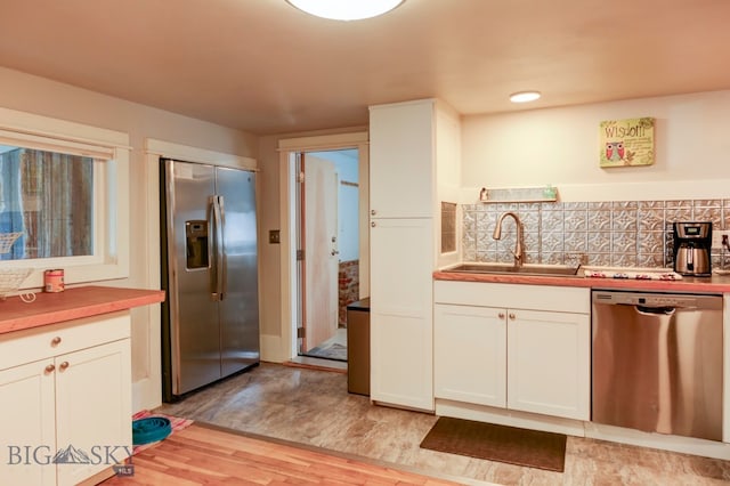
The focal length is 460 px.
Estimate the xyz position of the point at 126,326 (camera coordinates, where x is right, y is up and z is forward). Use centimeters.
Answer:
(-117, -41, 227)

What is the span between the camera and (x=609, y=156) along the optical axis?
10.3 ft

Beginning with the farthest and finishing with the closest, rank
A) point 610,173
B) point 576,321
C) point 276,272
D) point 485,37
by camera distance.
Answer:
point 276,272 > point 610,173 > point 576,321 > point 485,37

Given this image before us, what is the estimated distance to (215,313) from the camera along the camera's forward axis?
3551 millimetres

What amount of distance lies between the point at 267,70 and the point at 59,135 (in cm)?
126

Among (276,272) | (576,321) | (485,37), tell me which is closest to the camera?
(485,37)

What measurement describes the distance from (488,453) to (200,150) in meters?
2.90

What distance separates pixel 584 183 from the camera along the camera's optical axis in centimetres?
323

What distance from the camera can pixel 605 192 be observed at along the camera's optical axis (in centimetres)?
317

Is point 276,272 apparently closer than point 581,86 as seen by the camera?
No

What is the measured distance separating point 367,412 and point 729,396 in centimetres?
201

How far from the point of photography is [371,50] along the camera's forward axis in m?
2.17

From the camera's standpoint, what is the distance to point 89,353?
208cm

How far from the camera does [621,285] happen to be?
2.53m

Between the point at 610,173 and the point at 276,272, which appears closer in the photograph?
the point at 610,173

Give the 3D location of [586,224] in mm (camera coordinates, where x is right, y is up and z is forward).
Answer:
(1543, 131, 3219)

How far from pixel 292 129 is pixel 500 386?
2.59 meters

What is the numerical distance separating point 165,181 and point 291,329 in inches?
66.1

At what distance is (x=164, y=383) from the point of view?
3.24 meters

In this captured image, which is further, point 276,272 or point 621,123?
point 276,272

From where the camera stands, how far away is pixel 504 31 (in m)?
1.97

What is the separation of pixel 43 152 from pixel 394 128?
209cm

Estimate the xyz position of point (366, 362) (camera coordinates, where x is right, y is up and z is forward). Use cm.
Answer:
(1, -86, 333)
